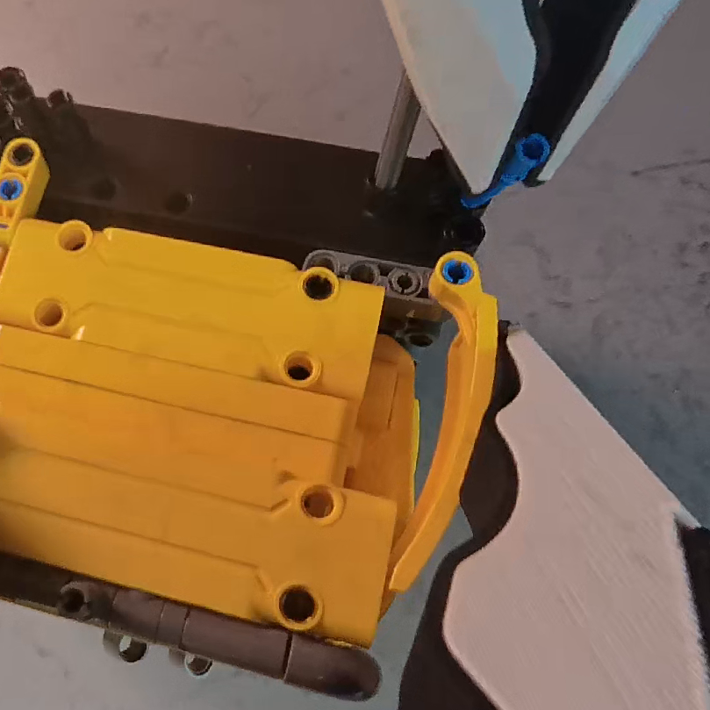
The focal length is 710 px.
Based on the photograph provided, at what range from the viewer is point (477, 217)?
0.148m

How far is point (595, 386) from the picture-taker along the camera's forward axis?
217 mm

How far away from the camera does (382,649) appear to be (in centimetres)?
19.7

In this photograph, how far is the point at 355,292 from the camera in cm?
13.5

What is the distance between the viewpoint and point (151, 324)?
5.01 inches

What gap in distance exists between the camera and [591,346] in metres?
0.220

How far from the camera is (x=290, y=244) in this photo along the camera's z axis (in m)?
0.146

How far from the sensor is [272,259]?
134mm
